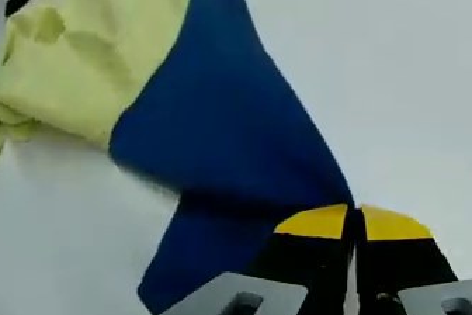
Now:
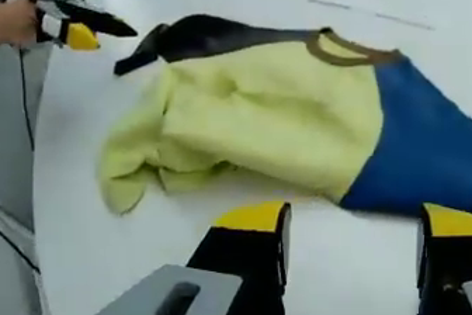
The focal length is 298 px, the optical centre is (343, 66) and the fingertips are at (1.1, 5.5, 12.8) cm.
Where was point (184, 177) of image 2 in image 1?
[18, 129]
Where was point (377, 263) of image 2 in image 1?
[115, 236]
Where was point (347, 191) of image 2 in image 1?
[108, 149]
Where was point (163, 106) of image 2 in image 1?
[4, 55]
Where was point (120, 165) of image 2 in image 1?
out of view
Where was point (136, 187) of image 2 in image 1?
out of view
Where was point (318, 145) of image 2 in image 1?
[95, 93]
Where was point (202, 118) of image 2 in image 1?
[20, 67]
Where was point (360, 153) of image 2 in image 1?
[122, 104]
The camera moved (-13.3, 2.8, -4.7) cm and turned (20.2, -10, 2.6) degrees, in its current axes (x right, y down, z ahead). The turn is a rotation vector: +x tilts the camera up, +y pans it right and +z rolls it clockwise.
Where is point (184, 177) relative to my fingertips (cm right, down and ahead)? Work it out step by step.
Match in image 1: (18, 129)
Lens distortion: too large to triangulate
Depth by eye ≈ 20.2 cm
Right of the camera ≈ -12.7 cm
Down from the camera ≈ 8.9 cm
Offset = (right, down, depth) - fingertips = (-12.7, 8.9, 20.2) - (1.1, 5.5, 12.8) = (-13.8, 3.4, 7.4) cm
Between the fingers? no
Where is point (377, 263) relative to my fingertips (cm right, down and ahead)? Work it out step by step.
Match in image 1: (115, 236)
Lens distortion: too large to triangulate
Depth by eye ≈ 15.1 cm
Right of the camera ≈ 2.0 cm
Down from the camera ≈ 11.9 cm
Offset = (right, down, depth) - fingertips = (2.0, 11.9, 15.1) - (1.1, 5.5, 12.8) = (0.9, 6.4, 2.3) cm
Between the fingers? no
